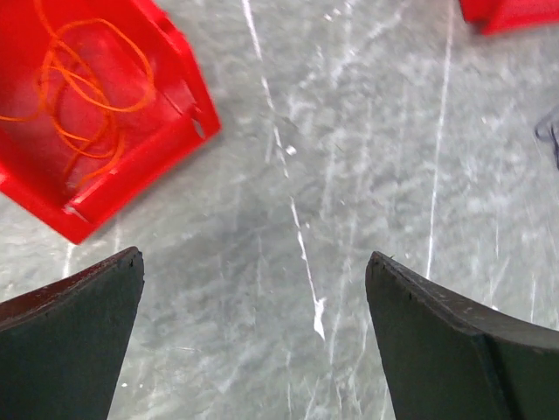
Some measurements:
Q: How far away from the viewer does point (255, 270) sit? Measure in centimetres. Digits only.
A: 28.7
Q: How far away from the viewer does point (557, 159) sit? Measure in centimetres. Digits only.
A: 39.3
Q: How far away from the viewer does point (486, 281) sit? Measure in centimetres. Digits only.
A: 35.5
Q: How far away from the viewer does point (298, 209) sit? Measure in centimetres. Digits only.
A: 30.1
